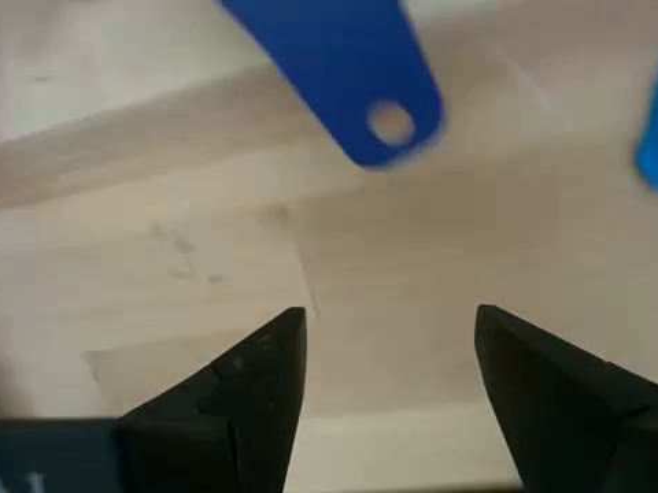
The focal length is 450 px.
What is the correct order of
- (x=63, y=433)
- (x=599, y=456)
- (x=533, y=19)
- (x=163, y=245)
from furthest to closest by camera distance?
(x=163, y=245), (x=533, y=19), (x=599, y=456), (x=63, y=433)

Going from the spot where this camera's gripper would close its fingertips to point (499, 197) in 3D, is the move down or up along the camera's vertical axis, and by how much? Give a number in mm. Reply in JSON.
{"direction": "up", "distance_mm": 36}

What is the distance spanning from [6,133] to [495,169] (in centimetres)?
18.2

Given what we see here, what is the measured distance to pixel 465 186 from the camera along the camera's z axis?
0.146 meters

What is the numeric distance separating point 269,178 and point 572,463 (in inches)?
4.88

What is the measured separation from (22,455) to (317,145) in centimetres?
12.8

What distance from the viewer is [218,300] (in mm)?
180

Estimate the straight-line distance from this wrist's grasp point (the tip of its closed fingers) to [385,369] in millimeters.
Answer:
72

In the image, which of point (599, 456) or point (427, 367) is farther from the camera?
point (427, 367)

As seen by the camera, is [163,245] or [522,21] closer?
[522,21]

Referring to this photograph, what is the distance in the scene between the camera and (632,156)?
5.21 inches

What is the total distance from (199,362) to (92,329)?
50mm

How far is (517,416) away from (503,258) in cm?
7.9

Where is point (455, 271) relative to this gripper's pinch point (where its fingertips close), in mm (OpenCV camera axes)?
(31, -11, 47)

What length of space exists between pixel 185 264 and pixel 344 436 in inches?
3.86

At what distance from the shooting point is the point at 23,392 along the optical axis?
0.719ft

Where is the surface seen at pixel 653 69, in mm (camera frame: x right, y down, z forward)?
(94, -51, 124)

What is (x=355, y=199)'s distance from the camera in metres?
0.155

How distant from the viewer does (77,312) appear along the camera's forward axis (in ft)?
0.645

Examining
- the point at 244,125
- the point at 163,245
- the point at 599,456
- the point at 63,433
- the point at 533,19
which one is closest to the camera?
the point at 63,433

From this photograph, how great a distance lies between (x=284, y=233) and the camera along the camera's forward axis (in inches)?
6.47

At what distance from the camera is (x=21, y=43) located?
0.162m

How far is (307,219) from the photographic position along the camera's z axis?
16.1 centimetres

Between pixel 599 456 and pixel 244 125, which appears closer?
pixel 599 456

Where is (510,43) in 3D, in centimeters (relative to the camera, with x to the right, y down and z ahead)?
(5.4, -6.1, 13.0)

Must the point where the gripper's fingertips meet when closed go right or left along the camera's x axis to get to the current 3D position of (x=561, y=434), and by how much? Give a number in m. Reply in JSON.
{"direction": "right", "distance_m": 0.022}

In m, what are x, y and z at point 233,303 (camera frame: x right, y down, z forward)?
(-0.038, 0.023, 0.178)
